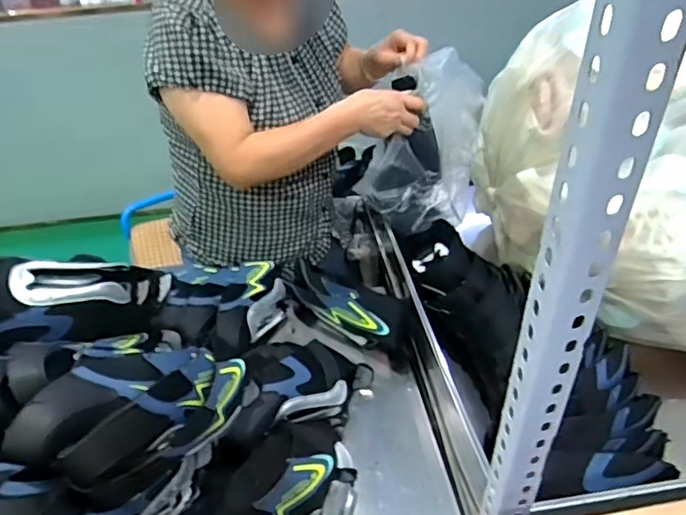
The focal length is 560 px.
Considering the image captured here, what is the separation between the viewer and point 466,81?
41.24 inches

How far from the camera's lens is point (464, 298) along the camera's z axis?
2.656ft

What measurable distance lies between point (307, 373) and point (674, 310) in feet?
1.537

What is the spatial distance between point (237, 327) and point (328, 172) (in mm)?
407

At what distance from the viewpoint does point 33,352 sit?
56.3cm

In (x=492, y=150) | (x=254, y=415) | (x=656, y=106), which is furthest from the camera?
(x=492, y=150)

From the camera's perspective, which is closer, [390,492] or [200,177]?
[390,492]

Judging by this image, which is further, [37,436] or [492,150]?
[492,150]

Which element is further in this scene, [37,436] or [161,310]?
[161,310]

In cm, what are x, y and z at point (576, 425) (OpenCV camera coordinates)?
(26.8, 19.2, 63.9)

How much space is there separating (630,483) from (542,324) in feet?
1.080

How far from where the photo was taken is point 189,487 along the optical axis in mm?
598

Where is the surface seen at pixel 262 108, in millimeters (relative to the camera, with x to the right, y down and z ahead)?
(-135, -250, 935)

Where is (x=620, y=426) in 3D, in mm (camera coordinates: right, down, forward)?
(324, 198, 652)

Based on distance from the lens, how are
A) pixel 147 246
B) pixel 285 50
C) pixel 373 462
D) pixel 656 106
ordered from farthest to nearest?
pixel 147 246 > pixel 285 50 > pixel 373 462 > pixel 656 106

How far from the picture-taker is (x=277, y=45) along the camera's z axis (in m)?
1.005

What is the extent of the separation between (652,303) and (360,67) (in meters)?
0.692

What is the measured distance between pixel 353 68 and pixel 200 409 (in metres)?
0.803

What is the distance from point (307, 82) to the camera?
1020mm

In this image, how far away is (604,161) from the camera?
31.5cm

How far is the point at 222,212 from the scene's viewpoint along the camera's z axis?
1.072m

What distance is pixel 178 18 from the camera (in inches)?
33.35

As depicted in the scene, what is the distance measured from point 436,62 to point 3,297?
2.358ft
